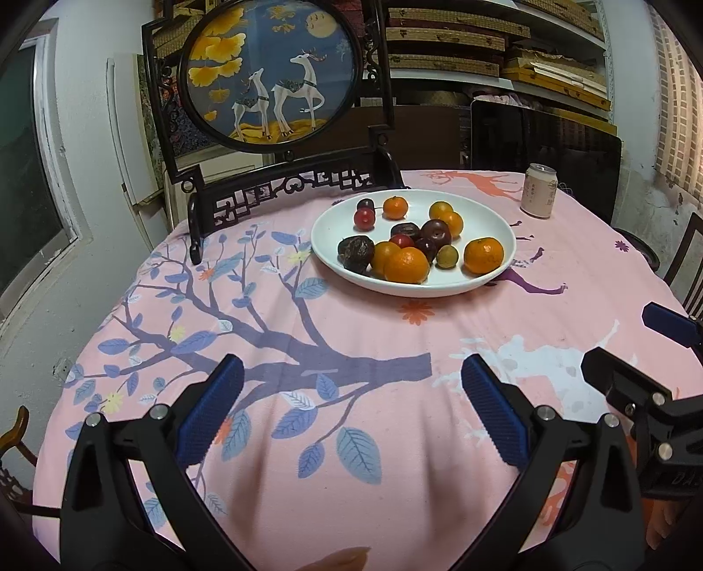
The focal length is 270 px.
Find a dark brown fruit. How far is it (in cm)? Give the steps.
Pixel: (435, 230)
Opposite edges: (425, 223), (450, 243)
Size in the image = √((450 - 425)² + (243 - 223)²) = 32 px
Real size ≈ 3.7 cm
Depth = focal length × real size / size in the image = 270 × 3.7 / 32 = 31.2 cm
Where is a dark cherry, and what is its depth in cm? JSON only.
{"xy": [408, 229], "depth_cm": 32.7}
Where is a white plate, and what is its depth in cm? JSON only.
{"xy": [333, 226], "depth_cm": 36.9}
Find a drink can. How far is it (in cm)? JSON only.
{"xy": [540, 179], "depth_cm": 35.6}
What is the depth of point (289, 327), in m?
0.247
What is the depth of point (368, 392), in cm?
19.0
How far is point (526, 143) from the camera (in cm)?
93.2
